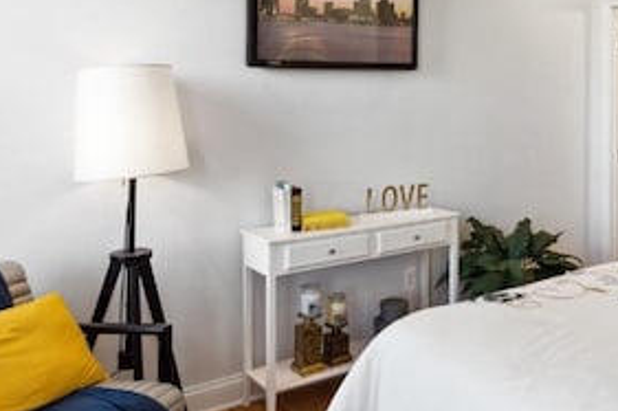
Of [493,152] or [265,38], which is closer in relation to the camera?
[265,38]

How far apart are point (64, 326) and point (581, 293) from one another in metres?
1.67

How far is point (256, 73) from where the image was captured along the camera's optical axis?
3.18 m

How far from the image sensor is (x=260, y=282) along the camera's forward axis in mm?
3349

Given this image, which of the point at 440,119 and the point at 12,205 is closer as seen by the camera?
the point at 12,205

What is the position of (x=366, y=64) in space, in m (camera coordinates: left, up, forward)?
(-0.29, 0.71, 3.41)

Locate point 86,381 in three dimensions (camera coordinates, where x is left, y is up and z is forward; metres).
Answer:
(0.67, -0.54, 2.44)

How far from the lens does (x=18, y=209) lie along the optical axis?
9.25 ft

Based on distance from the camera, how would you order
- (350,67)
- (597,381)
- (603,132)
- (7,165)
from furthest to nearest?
1. (603,132)
2. (350,67)
3. (7,165)
4. (597,381)

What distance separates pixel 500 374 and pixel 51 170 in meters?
1.95

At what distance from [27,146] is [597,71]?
3.24m

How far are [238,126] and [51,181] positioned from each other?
0.76 metres

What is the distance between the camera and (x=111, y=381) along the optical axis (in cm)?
259

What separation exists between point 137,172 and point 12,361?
71 centimetres

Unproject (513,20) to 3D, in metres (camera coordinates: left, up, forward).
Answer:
(-1.22, 1.10, 3.87)

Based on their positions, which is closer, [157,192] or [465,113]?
[157,192]

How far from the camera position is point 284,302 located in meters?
3.42

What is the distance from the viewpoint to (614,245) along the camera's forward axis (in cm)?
422

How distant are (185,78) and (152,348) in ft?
3.77

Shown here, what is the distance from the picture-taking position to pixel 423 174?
3.68 m

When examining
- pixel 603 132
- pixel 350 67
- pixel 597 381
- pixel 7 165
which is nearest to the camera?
pixel 597 381

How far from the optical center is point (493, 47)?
3.83m

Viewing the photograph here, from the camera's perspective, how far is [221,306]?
3272 millimetres
